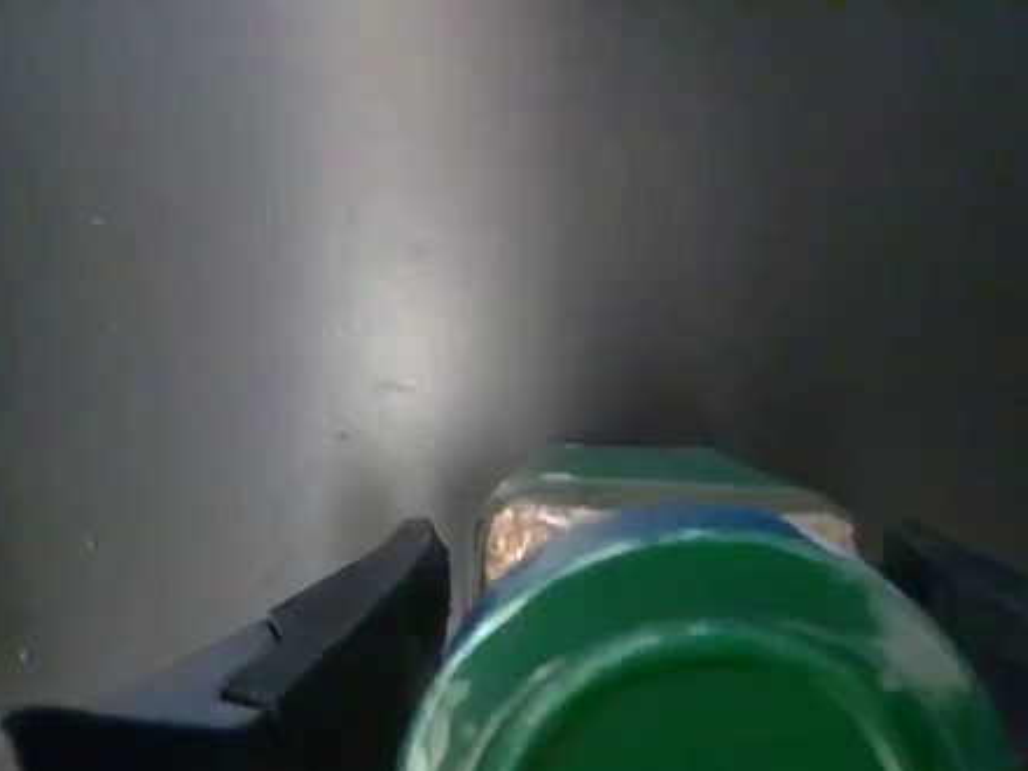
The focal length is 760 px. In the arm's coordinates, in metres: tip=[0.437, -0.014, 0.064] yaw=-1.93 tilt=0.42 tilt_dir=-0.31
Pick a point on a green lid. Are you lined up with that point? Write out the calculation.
Green lid: at (702, 688)
Spot straight below the gripper: (660, 563)
Gap right in the picture ~ -0.001 m
Gap up in the picture ~ -0.003 m
Picture right, in the arm's axes = (cos(yaw), sin(yaw)) = (cos(-1.93), sin(-1.93)) = (-0.352, -0.936)
Picture up, in the arm's axes = (-sin(yaw), cos(yaw)) = (0.936, -0.352)
Move = gap right * picture right + gap up * picture up = -0.001 * (-0.352, -0.936) + (-0.003) * (0.936, -0.352) = (-0.002, 0.002) m
Goal = tip + move = (0.437, -0.014) + (-0.002, 0.002) = (0.435, -0.012) m
Length of the move = sqrt((-0.002)**2 + 0.002**2) = 0.003 m
Lined up (within 0.02 m)? 0.003 < 0.02, so yes
